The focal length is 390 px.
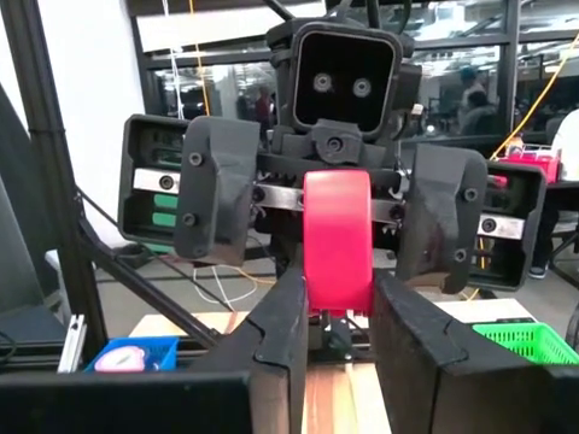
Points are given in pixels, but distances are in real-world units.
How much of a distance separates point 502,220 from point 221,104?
3.695 metres

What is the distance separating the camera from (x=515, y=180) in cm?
17.1

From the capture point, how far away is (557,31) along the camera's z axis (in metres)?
3.171

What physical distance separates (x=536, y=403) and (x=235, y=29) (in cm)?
391.3

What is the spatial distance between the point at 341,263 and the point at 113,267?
1.928 feet

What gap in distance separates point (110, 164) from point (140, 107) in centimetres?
68.5

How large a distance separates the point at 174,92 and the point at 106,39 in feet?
2.293

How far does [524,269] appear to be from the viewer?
170 millimetres

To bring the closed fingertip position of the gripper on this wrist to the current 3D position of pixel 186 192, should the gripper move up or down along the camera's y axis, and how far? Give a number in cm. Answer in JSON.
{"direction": "up", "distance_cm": 2.9}

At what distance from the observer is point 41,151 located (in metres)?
0.566

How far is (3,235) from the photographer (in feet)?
4.929

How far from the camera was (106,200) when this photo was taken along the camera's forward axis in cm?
340.2

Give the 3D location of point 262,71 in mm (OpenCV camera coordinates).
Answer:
(-240, -1306, 3516)

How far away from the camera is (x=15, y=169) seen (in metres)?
2.690

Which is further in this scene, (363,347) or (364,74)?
(363,347)

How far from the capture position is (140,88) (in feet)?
12.406

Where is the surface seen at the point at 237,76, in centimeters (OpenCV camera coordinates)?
(-47.3, -127.7, 356.5)

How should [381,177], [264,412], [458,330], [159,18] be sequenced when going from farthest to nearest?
[159,18]
[381,177]
[458,330]
[264,412]

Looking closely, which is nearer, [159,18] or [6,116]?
[6,116]

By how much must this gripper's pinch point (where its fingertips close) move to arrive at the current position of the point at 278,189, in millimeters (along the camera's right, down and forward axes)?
(-19, -31, 63)

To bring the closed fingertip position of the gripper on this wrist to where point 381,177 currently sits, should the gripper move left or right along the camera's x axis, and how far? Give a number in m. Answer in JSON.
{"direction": "right", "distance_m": 0.027}

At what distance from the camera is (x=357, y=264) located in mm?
102

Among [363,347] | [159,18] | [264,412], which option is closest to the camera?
[264,412]

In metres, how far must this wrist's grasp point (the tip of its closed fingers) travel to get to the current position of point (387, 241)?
0.073

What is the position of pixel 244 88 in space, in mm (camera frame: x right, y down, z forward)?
(-408, -1170, 3572)

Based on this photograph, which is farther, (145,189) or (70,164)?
(70,164)

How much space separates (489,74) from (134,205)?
387.0cm
